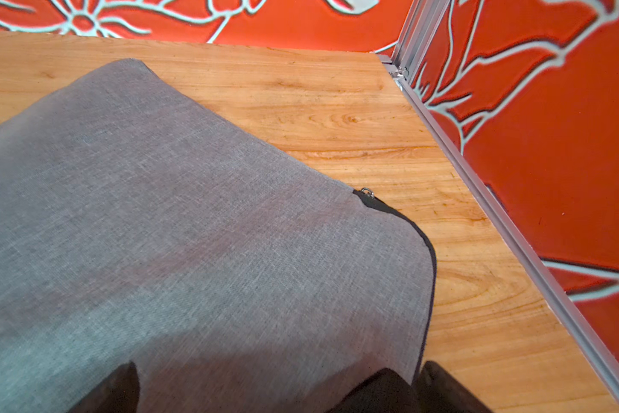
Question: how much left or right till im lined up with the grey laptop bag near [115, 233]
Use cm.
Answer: 8.4 cm left

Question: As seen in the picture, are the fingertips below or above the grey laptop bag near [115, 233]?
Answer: below

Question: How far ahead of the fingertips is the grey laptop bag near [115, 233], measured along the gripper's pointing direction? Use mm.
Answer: 62 mm

